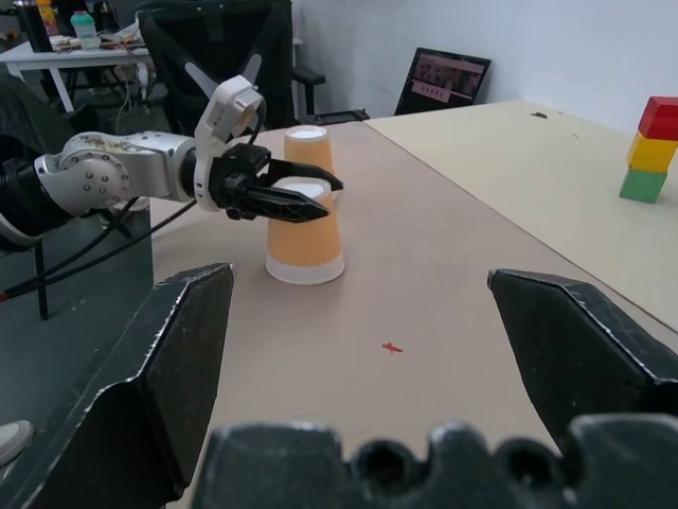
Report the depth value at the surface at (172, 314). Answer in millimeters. 67
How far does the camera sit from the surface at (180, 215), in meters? 0.490
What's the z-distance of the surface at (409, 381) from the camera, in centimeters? 29.6
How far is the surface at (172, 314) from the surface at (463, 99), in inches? 41.7
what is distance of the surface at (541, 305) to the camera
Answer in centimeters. 8.0
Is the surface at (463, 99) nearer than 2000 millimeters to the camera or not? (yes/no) Yes
